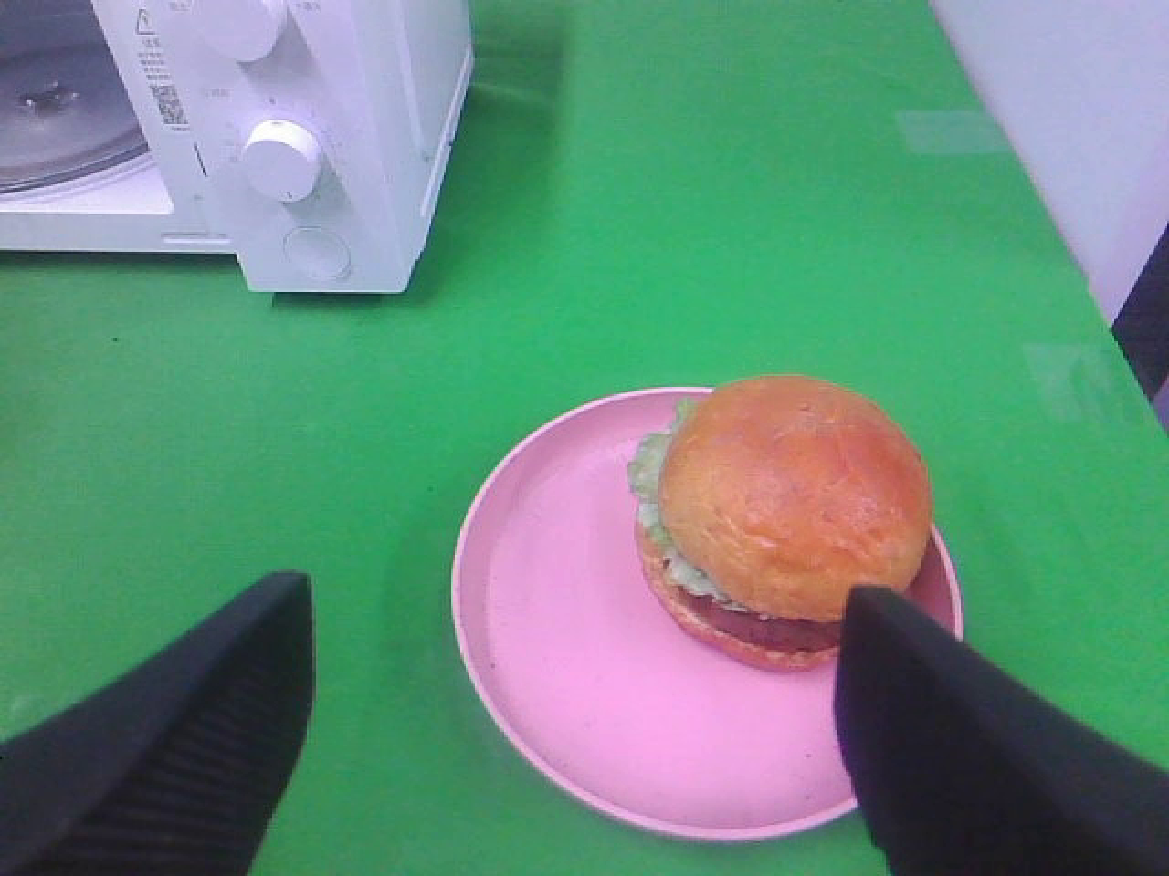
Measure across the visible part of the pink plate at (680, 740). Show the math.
Actual span ≈ 18.9 cm
Opposite edges: (540, 429), (730, 840)
Span in the image = sqrt((730 - 540)^2 + (840 - 429)^2) = 453 px
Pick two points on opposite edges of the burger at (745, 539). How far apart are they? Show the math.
Actual span ≈ 11.4 cm
Opposite edges: (669, 612), (881, 411)
Span in the image = sqrt((881 - 669)^2 + (612 - 411)^2) = 292 px
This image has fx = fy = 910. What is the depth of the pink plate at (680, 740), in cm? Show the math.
Distance = focal length * actual span / span in the image = 910 * 18.9 / 453 = 38.0 cm
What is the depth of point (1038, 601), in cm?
38.9
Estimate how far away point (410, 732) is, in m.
0.356
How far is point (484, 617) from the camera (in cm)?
38.4
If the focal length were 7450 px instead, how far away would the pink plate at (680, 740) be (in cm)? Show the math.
Distance = focal length * actual span / span in the image = 7450 * 18.9 / 453 = 310.8 cm
